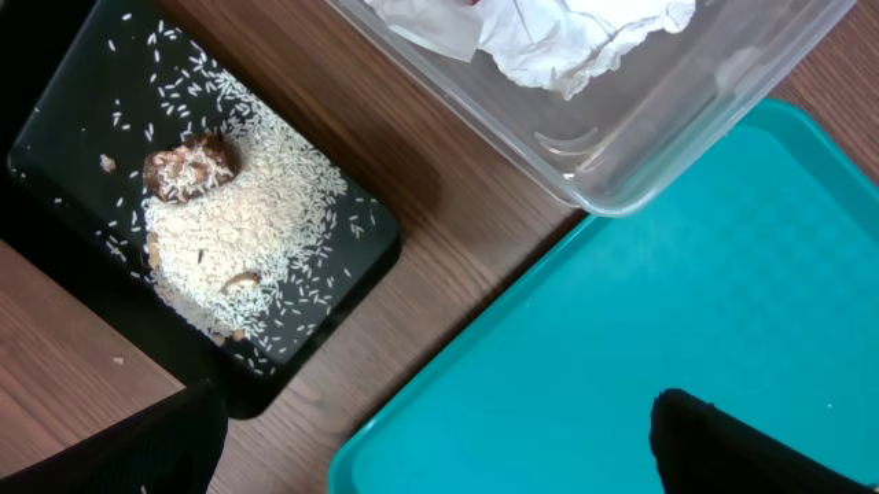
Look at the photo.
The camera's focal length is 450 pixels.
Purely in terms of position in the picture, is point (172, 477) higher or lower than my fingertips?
Lower
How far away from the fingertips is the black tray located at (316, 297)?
Roughly 0.242 m
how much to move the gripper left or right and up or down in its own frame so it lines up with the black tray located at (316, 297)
0.089 m left and 0.100 m down
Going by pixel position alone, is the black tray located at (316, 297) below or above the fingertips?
Above
